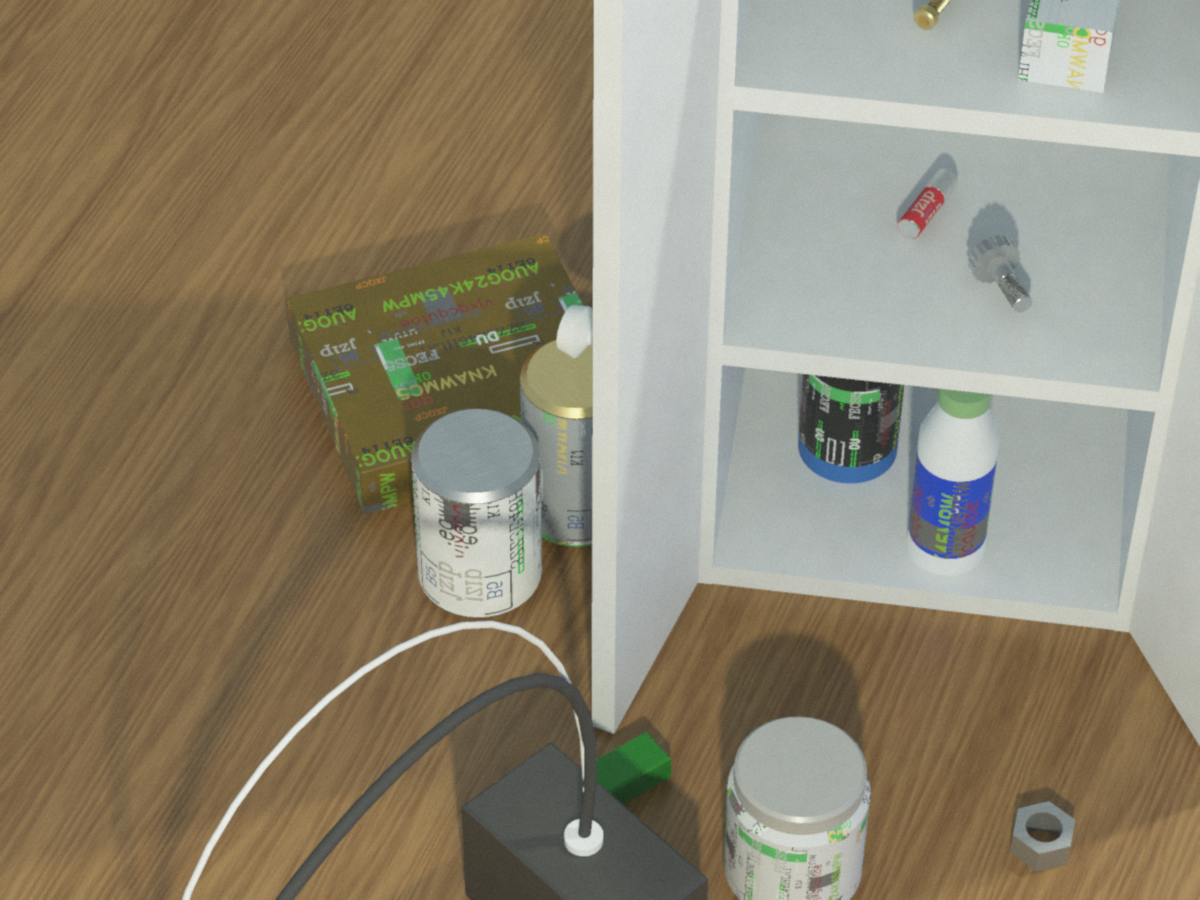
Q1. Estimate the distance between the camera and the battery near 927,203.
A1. About 1.84 metres.

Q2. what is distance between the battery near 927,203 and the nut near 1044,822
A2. About 0.36 metres.

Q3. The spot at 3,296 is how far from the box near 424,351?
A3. About 0.29 metres.

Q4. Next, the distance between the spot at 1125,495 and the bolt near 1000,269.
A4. About 0.21 metres.

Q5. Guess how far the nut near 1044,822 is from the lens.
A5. About 1.81 metres.

